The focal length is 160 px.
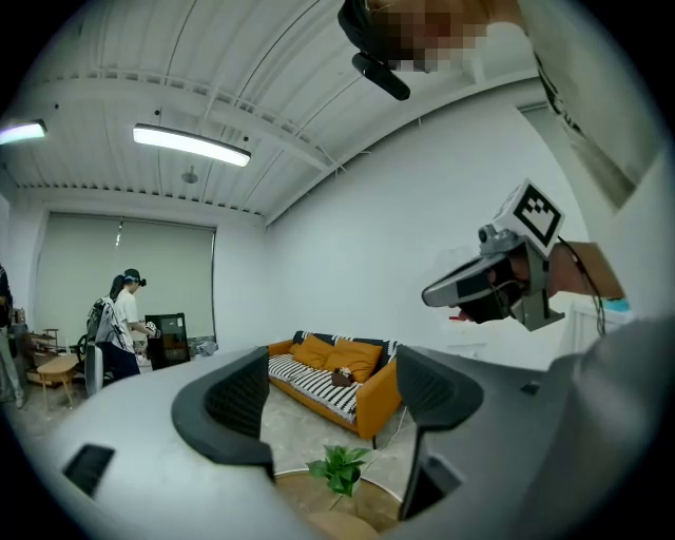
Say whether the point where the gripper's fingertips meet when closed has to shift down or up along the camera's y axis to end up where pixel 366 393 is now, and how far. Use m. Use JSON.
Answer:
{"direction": "down", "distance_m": 0.709}

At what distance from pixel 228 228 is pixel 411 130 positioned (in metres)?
3.36

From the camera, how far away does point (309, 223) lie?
2.37 meters

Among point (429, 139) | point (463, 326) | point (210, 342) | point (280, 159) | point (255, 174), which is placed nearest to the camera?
point (463, 326)

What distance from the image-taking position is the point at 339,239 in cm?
194.9

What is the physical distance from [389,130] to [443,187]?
867mm

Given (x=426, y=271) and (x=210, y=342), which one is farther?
(x=210, y=342)

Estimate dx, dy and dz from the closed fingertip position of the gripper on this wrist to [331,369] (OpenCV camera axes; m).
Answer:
(-0.063, 0.951, 1.343)

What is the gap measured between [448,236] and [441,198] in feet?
1.14

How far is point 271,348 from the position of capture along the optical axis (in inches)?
79.72

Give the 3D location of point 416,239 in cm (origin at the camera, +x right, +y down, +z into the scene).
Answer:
(70.8, -27.4, 133.0)

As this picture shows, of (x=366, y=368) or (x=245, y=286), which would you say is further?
(x=245, y=286)

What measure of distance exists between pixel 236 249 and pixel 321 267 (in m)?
1.92

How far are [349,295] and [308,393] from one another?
107.9 cm

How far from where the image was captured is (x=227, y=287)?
101.45 inches

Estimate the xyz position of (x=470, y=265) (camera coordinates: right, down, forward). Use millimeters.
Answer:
(186, -7, 184)

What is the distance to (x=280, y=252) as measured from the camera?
2.94 m

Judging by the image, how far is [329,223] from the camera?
2.07 meters

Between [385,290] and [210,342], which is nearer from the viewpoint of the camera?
[385,290]

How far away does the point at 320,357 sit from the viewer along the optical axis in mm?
1654

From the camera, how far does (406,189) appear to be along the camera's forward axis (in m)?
1.39

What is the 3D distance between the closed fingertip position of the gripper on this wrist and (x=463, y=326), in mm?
1084

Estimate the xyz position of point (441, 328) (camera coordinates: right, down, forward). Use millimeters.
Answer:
(683, 382, 901)

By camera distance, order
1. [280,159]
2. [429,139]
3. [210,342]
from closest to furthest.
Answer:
[429,139] < [280,159] < [210,342]

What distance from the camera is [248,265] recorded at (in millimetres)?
2940

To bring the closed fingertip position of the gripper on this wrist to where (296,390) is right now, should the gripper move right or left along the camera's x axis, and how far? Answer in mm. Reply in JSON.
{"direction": "left", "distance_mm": 381}

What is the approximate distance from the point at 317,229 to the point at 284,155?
3.658 feet
